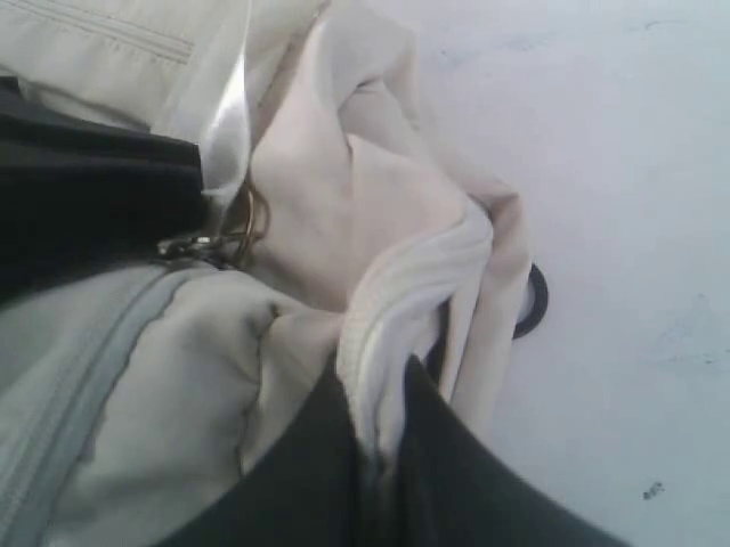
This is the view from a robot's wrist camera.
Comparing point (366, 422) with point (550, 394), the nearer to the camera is point (366, 422).
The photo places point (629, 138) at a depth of 0.22 meters.
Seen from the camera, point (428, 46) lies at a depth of 0.27 meters.
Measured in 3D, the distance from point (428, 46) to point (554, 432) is 0.18 meters.
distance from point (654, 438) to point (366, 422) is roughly 0.14 meters
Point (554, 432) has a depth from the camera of 0.19 meters.
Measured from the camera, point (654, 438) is 0.18 meters away.
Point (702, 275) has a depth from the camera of 0.20 meters.
